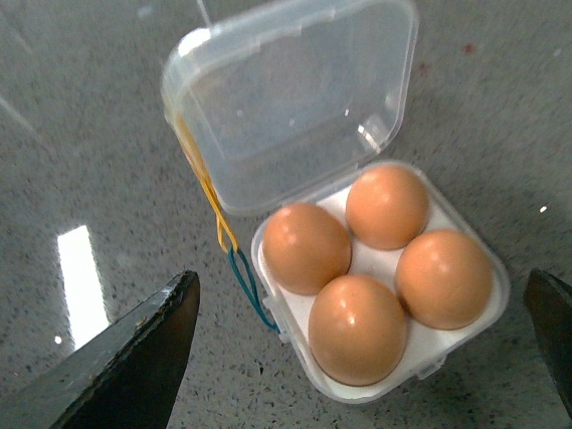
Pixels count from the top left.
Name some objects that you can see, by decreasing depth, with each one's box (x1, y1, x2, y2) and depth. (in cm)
1. brown egg: [346, 165, 429, 250]; 18.6 cm
2. brown egg: [263, 203, 352, 295]; 17.8 cm
3. clear plastic egg container: [251, 161, 510, 404]; 16.6 cm
4. brown egg: [395, 230, 493, 330]; 16.3 cm
5. brown egg: [309, 274, 407, 386]; 15.2 cm

